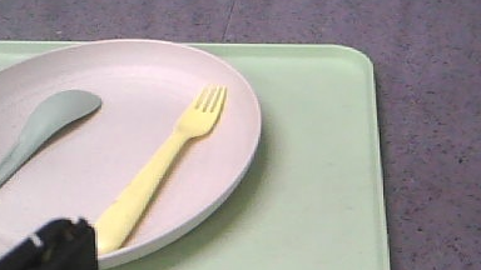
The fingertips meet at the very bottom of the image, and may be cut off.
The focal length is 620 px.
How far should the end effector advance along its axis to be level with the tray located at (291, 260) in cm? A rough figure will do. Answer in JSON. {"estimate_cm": 20}
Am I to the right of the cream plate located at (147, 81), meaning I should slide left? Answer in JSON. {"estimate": true}
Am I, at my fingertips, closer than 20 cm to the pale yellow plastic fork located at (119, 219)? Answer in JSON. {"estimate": false}
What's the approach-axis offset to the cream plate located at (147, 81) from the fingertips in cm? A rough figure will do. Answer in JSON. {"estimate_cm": 36}
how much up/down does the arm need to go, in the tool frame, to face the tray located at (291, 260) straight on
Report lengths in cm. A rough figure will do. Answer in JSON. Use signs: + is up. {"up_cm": -14}
